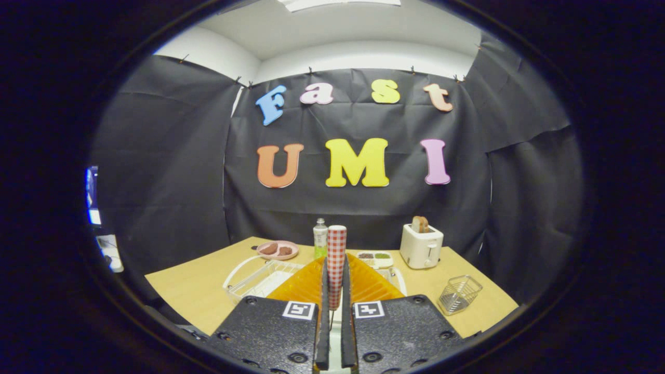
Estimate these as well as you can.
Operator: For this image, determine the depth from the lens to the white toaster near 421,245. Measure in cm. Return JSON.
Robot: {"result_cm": 54.0}
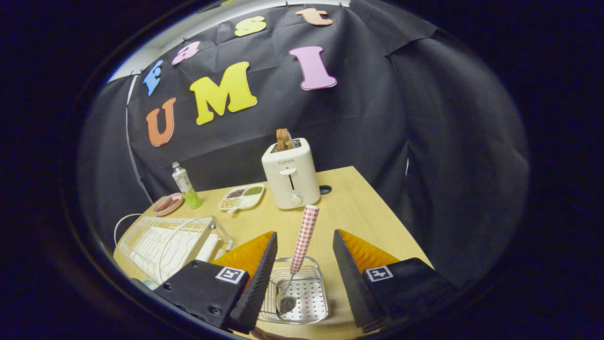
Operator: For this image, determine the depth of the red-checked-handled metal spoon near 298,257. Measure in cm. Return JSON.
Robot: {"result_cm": 13.0}
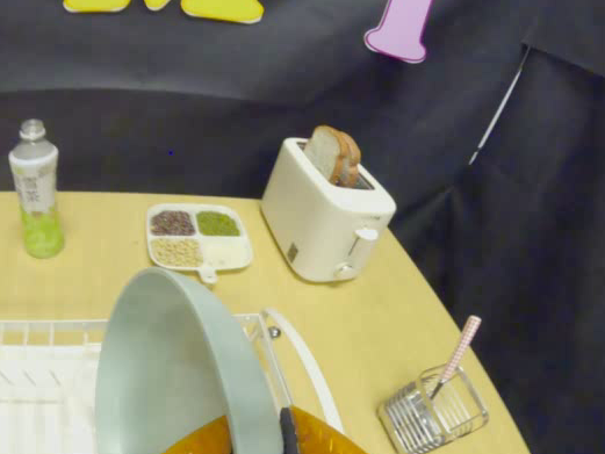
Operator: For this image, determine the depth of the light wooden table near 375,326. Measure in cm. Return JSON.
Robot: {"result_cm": 56.3}
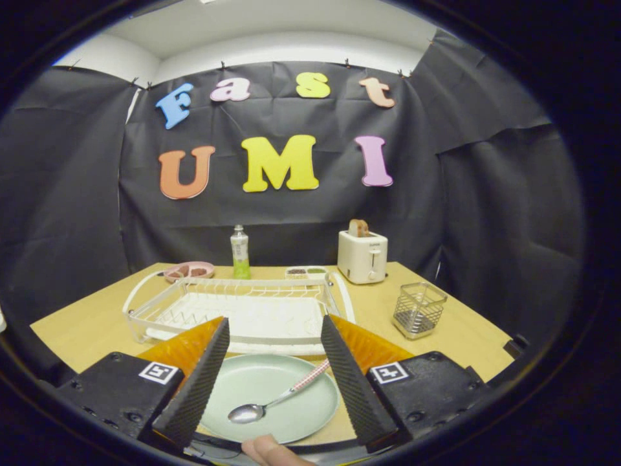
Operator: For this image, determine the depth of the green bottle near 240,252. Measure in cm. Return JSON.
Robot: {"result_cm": 68.7}
